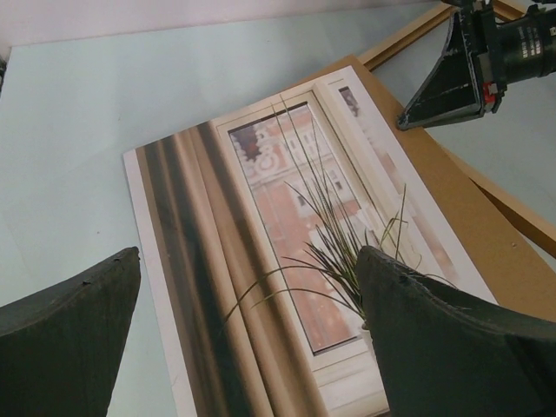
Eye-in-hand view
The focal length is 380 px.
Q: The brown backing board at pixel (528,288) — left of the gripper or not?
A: no
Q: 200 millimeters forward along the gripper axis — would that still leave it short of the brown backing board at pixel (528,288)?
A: no
